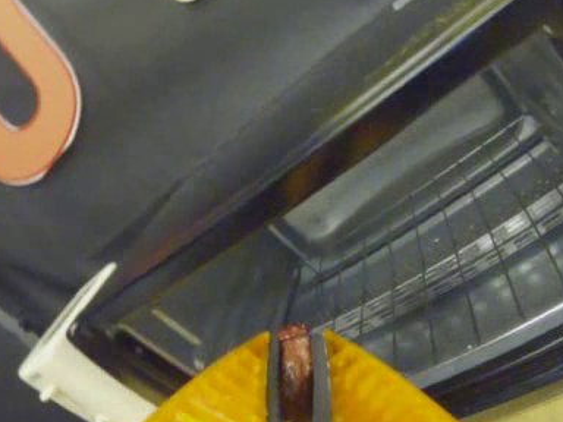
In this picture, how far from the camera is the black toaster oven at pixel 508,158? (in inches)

about 12.6 in

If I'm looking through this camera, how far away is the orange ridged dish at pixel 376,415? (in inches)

about 3.9 in

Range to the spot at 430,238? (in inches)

about 13.0 in

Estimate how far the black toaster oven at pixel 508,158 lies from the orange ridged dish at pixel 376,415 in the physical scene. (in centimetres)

about 28.3 cm

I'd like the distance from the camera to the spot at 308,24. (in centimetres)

about 49.9 cm

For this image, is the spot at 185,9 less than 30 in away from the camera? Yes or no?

yes

